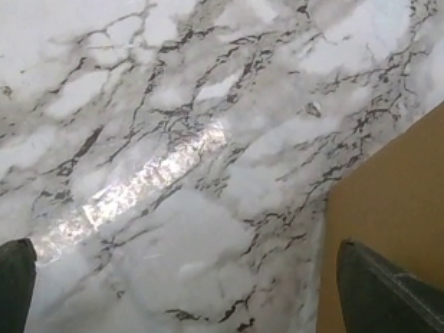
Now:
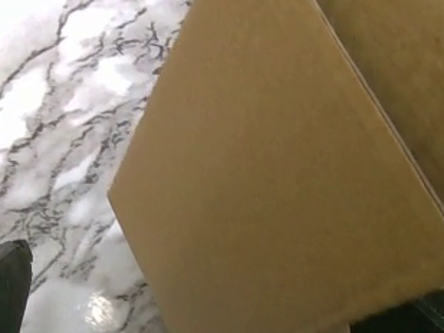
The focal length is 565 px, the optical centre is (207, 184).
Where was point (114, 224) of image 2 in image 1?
[248, 149]
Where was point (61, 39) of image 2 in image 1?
out of view
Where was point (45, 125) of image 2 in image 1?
[194, 33]
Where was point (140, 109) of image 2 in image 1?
[282, 43]
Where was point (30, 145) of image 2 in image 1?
[179, 50]
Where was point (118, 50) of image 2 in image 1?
out of view
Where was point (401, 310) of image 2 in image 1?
on the gripper
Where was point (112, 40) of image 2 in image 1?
out of view
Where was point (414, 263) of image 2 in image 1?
on the gripper
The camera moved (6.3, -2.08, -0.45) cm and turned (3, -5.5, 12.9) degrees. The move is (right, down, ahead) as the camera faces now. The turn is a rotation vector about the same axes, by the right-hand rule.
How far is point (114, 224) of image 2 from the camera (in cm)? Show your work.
In image 1: (248, 149)
Lens distortion: small
Corrected for the turn = (248, 149) rotated by (-3, 5.5, -12.9) degrees = (297, 164)
Parallax in x = 297 - 114 = 183 px
Pixels from centre = 297 - 207 = 90 px
Depth = (focal length × move right - pixels from centre × move ahead) / parallax = (565 × 6.3 - 90 × (-0.45)) / 183 = (3559.5 - (-40.5)) / 183 = 3600 / 183 = 19.7 cm
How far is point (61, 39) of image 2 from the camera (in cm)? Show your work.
In image 1: out of view, so can't triangulate
Depth by eye ≈ 22.1 cm
